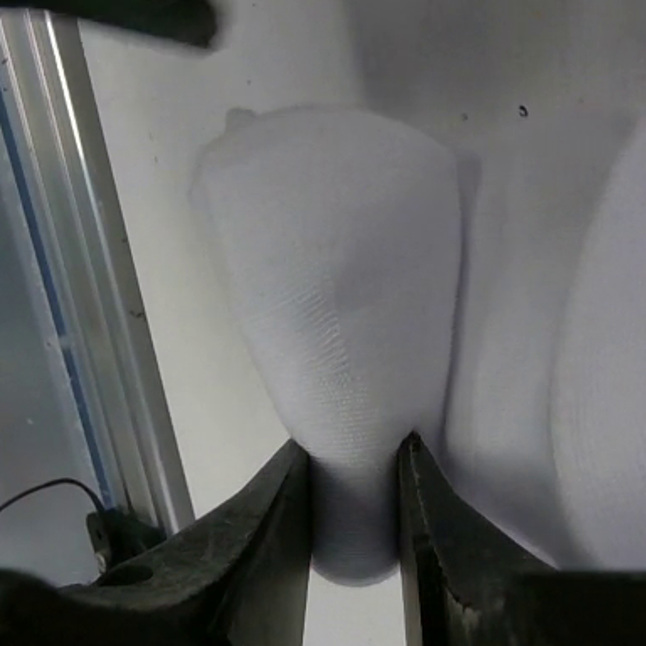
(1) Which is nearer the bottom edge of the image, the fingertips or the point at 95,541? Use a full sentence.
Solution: The point at 95,541 is nearer the bottom of the image than the fingertips.
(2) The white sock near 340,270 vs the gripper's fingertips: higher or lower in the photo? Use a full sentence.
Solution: In the photo, the white sock near 340,270 appears higher than the gripper's fingertips.
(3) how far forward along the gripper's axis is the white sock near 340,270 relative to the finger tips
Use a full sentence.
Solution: The fingertips would come level with the white sock near 340,270 after a forward move of 7 mm.
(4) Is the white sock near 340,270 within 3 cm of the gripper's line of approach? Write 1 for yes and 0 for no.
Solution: 0
